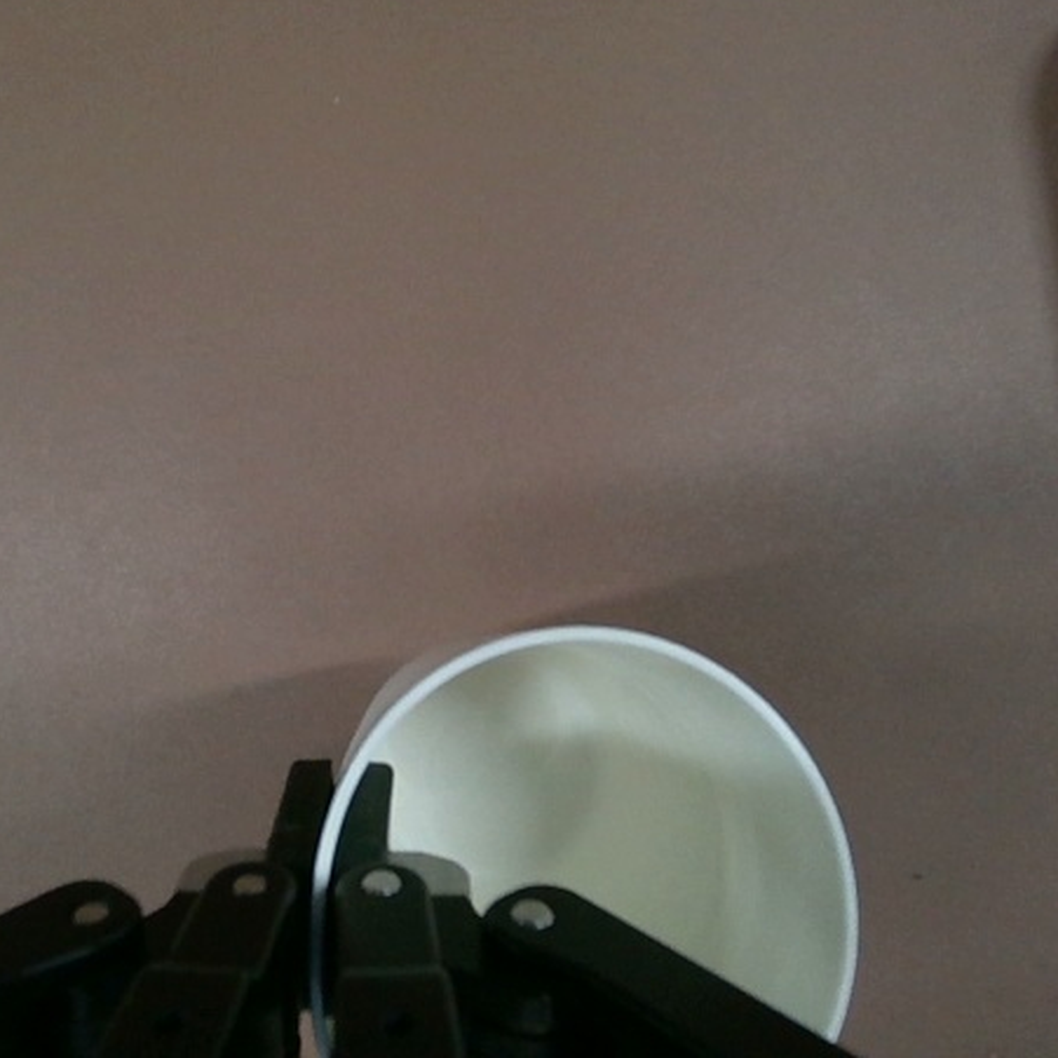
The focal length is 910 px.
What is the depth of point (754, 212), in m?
0.248
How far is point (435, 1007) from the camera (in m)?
0.091
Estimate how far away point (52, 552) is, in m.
0.250
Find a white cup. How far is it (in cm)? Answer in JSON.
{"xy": [599, 763], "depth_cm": 21.2}
